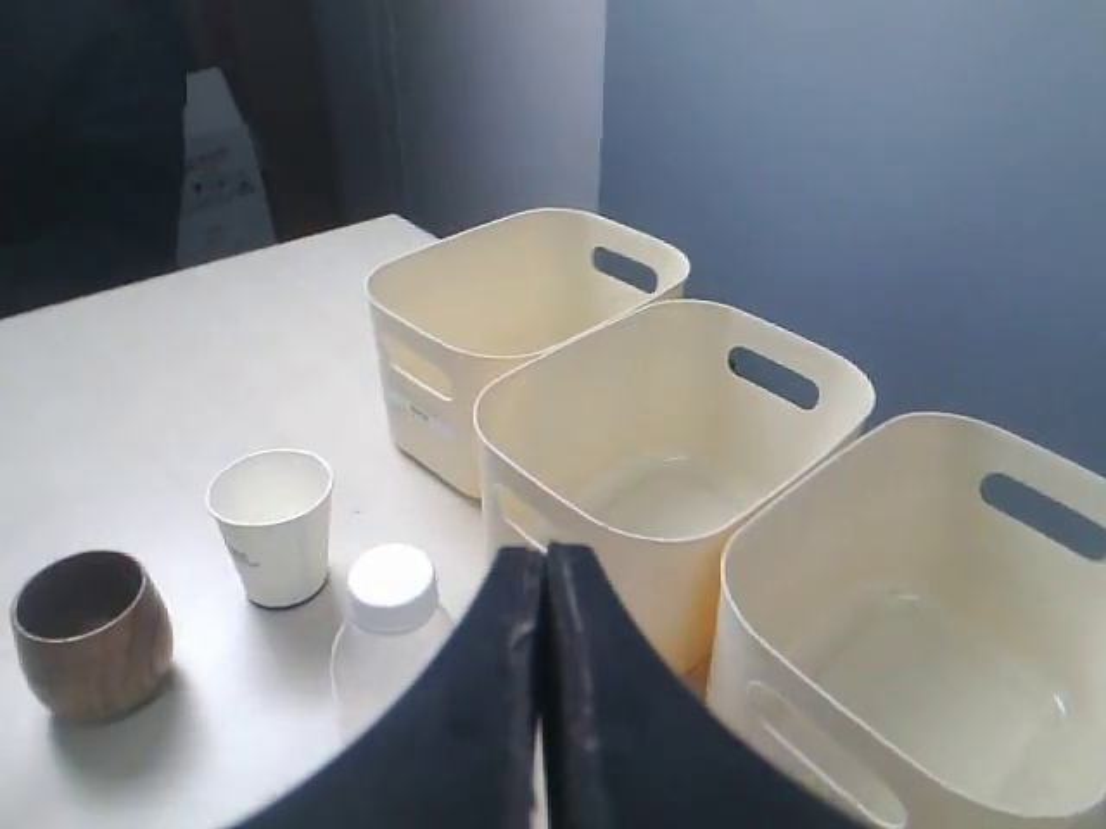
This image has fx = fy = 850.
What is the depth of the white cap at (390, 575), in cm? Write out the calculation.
Actual size: about 4.2 cm
Edges: (387, 544), (396, 633)
Size in the image = sqrt((396 - 387)^2 + (633 - 544)^2) = 89 px
Depth = focal length * actual size / size in the image = 850 * 4.2 / 89 = 40.1 cm
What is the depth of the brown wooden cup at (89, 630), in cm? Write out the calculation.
Actual size: about 9.2 cm
Edges: (55, 562), (129, 710)
Size in the image = sqrt((129 - 55)^2 + (710 - 562)^2) = 165 px
Depth = focal length * actual size / size in the image = 850 * 9.2 / 165 = 47.4 cm
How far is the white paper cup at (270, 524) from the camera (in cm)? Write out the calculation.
Actual size: about 10.0 cm
Edges: (270, 451), (270, 608)
Size in the image = 608 - 451 = 157 px
Depth = focal length * actual size / size in the image = 850 * 10.0 / 157 = 54.1 cm
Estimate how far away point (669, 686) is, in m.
0.081
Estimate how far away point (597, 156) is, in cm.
125.0
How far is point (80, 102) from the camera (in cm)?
96.7
